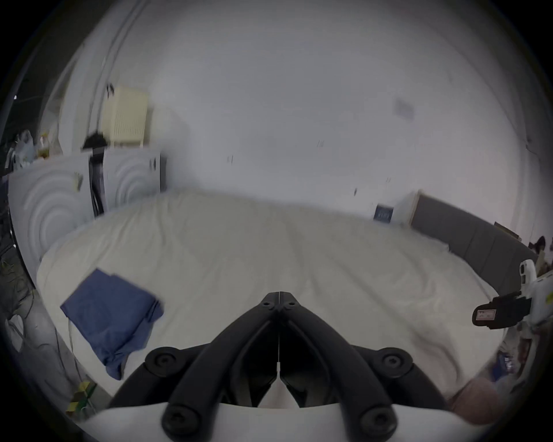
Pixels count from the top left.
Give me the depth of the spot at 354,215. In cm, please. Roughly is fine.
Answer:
Close to 122 cm.
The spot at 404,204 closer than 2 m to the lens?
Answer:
Yes.
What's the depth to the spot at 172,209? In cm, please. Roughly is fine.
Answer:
Somewhere near 73 cm.
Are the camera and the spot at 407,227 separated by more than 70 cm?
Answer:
Yes.
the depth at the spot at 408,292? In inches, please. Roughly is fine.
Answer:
It's 16 in away.
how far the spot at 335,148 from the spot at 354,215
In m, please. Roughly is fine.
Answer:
Estimated: 0.54 m.
